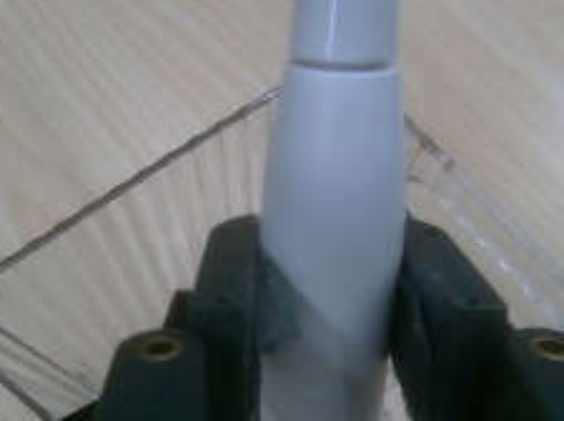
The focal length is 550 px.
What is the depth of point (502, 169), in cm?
24.7
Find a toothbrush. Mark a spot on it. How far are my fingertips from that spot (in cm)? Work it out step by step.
Where the fingertips would meet: at (315, 254), depth ≈ 11.2 cm
Toothbrush: at (334, 194), depth ≈ 8.3 cm
Forward = object depth - fingertip depth = 8.3 - 11.2 = -2.9 cm
Right of the fingertips ≈ 0.1 cm
Down from the fingertips ≈ -1.1 cm
Total distance = √(forward² + right² + down²) = √((-2.9)² + 0.1² + (-1.1)²) = 3.1 cm
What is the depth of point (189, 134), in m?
0.249
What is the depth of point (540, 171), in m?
0.246
